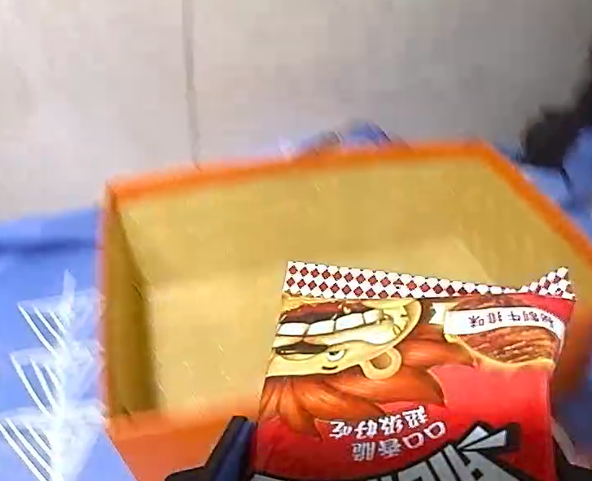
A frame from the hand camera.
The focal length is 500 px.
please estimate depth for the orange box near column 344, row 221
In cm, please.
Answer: 45.3 cm or so.
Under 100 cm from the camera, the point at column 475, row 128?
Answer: Yep
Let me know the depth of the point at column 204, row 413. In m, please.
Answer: The depth is 0.218 m.
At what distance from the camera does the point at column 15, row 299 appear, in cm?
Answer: Looks like 43.3 cm.
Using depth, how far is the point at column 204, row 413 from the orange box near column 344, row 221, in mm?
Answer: That's roughly 269 mm.
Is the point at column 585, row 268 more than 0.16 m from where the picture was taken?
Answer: Yep
